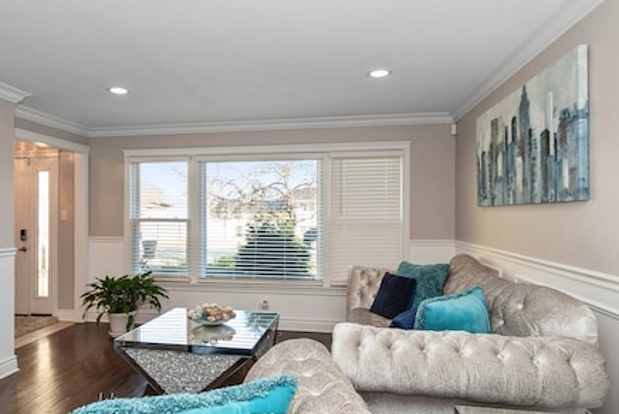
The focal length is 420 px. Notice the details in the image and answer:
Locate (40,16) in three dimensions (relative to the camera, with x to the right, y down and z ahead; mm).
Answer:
(-1445, -1024, 2117)

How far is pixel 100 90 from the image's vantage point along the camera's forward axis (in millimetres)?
3434

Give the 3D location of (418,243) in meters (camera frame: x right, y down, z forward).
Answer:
(1.15, 0.39, 4.72)

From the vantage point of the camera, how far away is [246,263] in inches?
194

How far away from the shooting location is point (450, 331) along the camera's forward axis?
6.59ft

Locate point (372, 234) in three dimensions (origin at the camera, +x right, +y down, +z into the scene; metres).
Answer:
(0.68, 0.31, 4.80)

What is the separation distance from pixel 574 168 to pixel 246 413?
2.02 metres

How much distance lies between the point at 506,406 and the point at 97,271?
4773 millimetres

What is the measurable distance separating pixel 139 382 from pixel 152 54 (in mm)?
2491

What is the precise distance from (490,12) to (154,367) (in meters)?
2.88

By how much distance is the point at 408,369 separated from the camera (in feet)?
5.52

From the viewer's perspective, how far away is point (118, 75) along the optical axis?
3.10m

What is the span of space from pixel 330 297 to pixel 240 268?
3.57ft

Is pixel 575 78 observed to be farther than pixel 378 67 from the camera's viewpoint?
No

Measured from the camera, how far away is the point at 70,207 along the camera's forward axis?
202 inches

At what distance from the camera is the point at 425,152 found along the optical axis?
15.5 ft

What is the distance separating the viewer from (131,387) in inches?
123

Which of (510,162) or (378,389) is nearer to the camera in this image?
(378,389)

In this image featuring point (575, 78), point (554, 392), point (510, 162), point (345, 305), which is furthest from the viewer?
point (345, 305)

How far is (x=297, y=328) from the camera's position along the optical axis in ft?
15.8

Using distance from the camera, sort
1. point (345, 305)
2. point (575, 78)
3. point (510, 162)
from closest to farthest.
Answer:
point (575, 78)
point (510, 162)
point (345, 305)

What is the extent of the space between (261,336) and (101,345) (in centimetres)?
223
